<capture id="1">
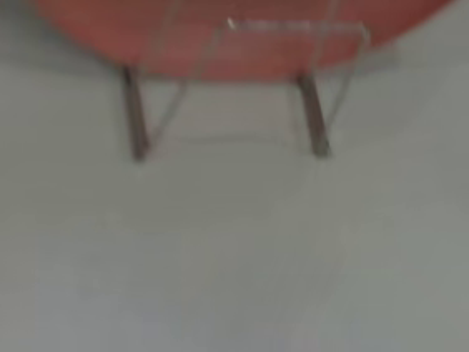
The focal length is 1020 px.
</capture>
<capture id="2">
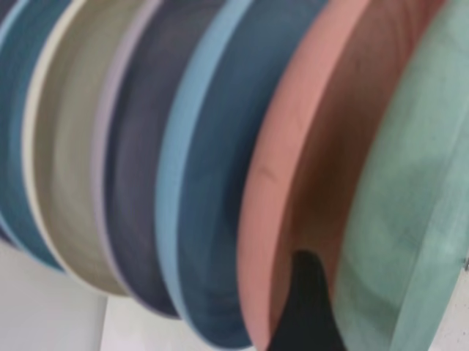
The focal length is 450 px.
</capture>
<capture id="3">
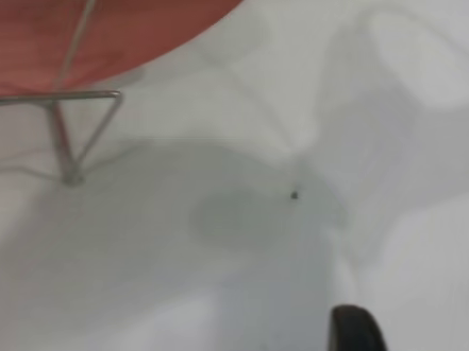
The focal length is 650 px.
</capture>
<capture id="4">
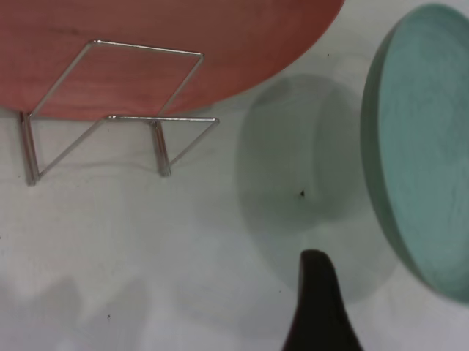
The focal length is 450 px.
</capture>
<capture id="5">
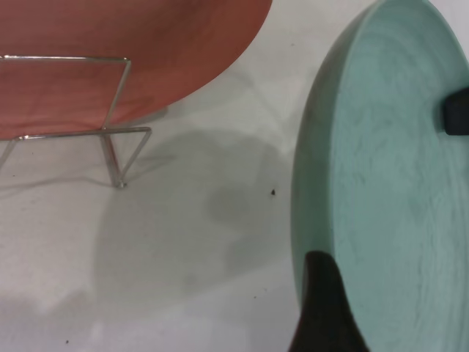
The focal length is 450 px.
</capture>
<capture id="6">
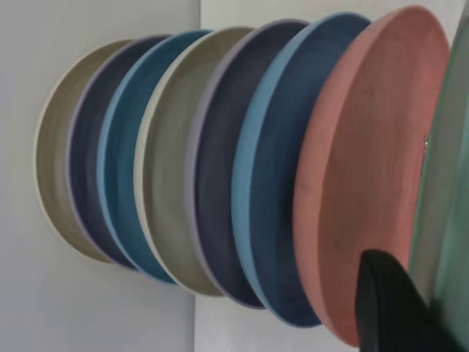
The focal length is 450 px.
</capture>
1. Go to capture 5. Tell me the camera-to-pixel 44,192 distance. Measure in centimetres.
27.6
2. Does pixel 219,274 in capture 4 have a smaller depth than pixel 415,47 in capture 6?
no
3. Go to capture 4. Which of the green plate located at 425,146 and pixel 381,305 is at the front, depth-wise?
green plate located at 425,146
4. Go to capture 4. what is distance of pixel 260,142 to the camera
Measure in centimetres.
36.9
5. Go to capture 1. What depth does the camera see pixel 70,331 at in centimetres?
40.4
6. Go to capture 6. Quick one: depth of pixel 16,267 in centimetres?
40.7
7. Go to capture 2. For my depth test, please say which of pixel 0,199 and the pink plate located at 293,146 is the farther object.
pixel 0,199
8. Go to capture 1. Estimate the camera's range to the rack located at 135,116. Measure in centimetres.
44.8
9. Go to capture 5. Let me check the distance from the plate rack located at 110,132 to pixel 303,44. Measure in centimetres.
21.6
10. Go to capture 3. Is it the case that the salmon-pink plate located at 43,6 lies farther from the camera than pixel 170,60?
no
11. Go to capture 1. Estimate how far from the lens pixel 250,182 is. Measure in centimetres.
45.1
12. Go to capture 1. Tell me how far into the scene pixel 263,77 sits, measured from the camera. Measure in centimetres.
47.0
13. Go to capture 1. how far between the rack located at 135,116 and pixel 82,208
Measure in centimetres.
4.9
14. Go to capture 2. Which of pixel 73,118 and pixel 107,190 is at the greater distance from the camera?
pixel 73,118
